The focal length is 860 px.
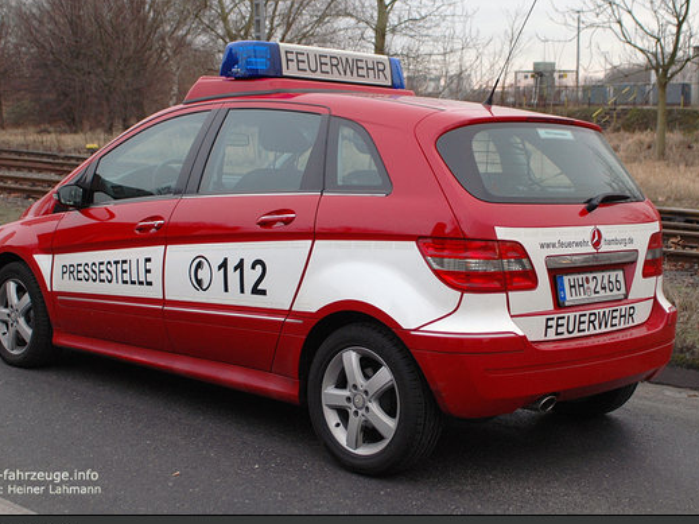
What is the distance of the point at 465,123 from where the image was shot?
3859mm

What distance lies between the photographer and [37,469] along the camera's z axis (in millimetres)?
3892

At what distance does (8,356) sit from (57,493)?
2354 mm

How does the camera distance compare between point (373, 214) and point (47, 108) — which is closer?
point (373, 214)

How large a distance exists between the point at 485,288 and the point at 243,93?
6.61ft

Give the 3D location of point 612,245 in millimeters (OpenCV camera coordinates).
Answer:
(1192, -74, 3887)

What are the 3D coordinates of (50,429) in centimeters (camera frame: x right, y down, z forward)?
(-156, 87, 448)

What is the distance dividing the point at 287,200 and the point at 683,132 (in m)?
34.5

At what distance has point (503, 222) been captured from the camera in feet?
11.6

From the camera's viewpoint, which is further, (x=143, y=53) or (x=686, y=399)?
(x=143, y=53)

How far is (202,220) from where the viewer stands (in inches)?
174

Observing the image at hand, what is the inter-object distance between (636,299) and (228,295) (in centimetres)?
198

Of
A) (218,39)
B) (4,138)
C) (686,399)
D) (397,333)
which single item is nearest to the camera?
(397,333)

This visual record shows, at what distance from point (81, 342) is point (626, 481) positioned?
325 centimetres

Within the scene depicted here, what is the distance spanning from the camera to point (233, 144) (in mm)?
4577

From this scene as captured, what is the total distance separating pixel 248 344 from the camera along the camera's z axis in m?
4.24

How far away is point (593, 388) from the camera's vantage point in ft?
12.6

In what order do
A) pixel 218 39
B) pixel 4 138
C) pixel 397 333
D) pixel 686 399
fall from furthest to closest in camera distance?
pixel 4 138 → pixel 218 39 → pixel 686 399 → pixel 397 333

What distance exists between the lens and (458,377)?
3507 millimetres

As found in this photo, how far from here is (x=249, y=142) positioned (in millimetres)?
4503

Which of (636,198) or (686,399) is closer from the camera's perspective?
(636,198)

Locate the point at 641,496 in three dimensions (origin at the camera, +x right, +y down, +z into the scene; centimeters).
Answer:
(127, 102, 374)

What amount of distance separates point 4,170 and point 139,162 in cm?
1945
